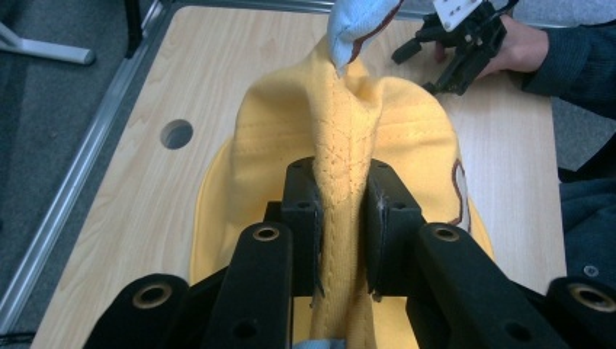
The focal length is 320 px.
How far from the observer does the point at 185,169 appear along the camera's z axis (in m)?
0.442

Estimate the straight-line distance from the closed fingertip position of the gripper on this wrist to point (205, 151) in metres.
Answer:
0.374

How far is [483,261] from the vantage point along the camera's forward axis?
64mm

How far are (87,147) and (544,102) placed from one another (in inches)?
56.11

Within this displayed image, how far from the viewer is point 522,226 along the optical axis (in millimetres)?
375

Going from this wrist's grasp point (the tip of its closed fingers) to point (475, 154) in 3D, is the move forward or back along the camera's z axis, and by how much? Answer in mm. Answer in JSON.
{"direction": "forward", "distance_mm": 300}

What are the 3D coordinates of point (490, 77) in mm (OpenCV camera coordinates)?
(262, -140, 451)

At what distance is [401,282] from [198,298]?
51mm

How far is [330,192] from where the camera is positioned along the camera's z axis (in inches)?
3.44

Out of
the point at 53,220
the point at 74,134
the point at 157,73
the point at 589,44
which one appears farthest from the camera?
the point at 74,134

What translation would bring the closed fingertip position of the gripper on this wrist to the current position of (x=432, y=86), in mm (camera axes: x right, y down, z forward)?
(153, -118, 301)

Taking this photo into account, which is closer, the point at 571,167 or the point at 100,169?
the point at 571,167

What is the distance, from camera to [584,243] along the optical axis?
0.381 meters

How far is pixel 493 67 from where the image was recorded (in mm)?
397

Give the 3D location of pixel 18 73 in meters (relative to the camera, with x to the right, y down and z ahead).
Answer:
(-1.289, -0.451, 1.393)

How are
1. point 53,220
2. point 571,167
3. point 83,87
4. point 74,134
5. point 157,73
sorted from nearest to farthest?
point 157,73 < point 571,167 < point 53,220 < point 74,134 < point 83,87

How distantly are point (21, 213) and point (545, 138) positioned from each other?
5.105 ft

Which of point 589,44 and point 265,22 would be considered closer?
point 589,44

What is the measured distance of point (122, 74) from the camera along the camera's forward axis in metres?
1.344

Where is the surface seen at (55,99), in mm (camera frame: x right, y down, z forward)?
(-1066, -318, 1322)

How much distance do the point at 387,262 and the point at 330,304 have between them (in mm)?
20

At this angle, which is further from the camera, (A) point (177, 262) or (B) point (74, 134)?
(B) point (74, 134)

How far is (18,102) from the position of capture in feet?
4.369

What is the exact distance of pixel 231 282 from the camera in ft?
0.192

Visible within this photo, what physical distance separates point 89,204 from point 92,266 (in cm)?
89.0

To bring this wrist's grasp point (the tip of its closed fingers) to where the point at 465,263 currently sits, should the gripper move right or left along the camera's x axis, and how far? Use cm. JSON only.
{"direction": "right", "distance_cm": 2.2}

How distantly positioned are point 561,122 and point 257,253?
1.321 meters
